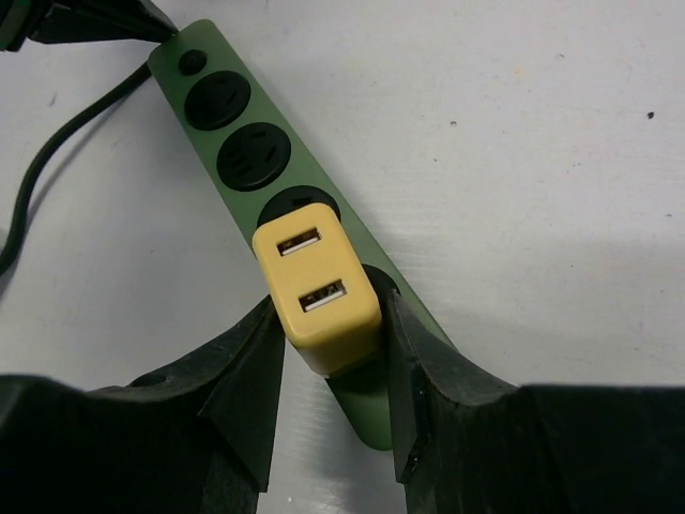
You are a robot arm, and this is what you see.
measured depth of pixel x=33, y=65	0.26 m
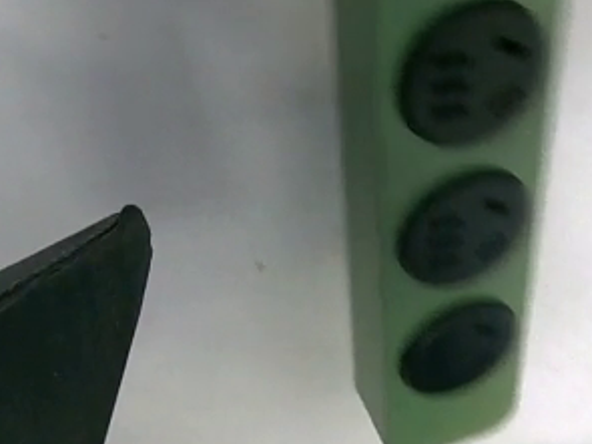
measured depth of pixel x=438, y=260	0.20 m
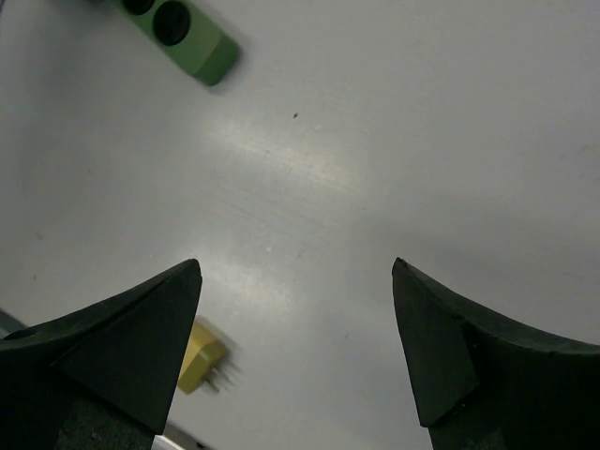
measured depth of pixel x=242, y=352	0.31 m
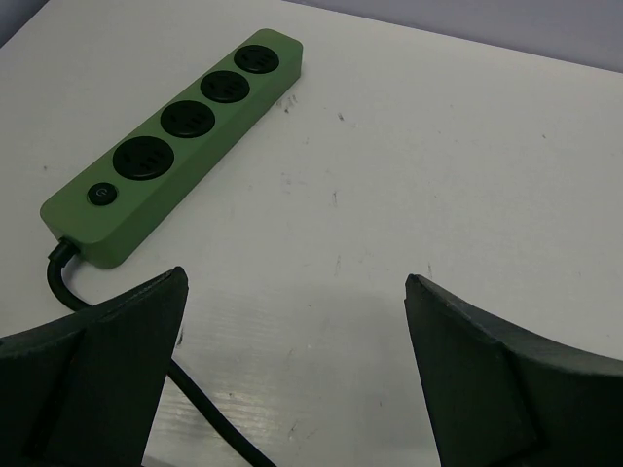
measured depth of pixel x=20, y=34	0.34 m
